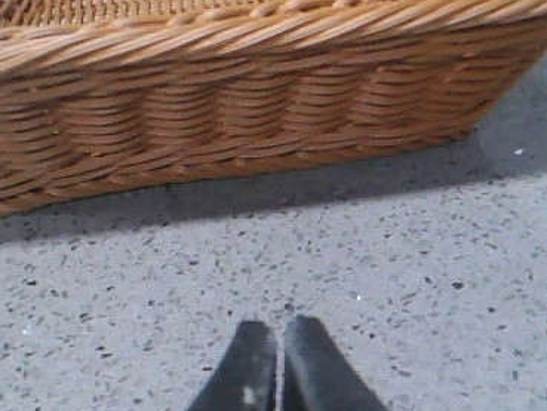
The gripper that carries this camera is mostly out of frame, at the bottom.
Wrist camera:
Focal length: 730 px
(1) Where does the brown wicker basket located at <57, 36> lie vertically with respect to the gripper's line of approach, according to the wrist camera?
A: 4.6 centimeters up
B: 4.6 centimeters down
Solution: A
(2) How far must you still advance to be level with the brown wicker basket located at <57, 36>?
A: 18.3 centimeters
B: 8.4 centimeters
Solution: B
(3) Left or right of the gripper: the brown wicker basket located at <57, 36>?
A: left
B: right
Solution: A
